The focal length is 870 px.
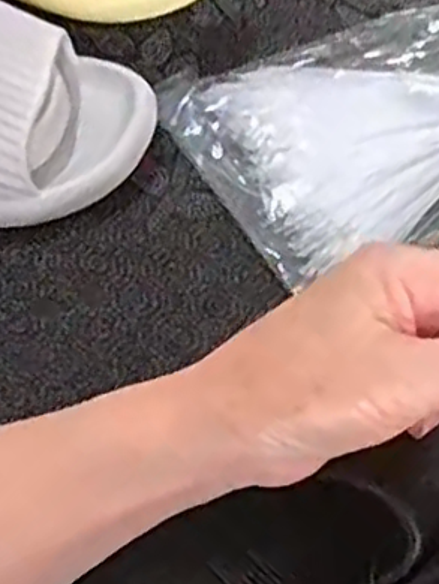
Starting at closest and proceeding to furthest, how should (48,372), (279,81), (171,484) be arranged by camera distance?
(171,484) → (48,372) → (279,81)

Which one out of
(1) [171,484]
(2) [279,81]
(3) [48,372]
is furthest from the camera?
(2) [279,81]

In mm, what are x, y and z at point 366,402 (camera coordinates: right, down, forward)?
(43, 33, 257)

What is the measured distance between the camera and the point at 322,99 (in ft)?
1.547

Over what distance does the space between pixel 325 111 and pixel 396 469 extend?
21.8 cm

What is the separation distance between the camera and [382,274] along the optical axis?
0.275 meters

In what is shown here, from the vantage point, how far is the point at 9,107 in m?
0.417

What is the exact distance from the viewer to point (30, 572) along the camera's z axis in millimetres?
288

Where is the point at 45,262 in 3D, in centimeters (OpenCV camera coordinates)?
(-8.3, -1.4, 41.8)

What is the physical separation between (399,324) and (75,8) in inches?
10.55

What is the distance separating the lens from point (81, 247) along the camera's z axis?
42.6 centimetres

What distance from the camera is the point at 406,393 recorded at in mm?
260

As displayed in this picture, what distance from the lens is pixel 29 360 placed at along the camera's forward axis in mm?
392

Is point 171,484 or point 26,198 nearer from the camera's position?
point 171,484

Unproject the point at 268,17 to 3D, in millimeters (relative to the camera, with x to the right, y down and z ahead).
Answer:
(28, -157, 513)

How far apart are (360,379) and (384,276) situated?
3.7 cm

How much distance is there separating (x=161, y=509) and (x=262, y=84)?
0.269 meters

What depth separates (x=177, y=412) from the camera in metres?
0.277

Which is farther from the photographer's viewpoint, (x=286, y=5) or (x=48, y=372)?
(x=286, y=5)

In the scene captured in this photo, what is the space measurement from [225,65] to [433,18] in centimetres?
13.0

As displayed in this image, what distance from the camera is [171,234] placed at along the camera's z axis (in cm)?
43.1

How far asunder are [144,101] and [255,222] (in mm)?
83
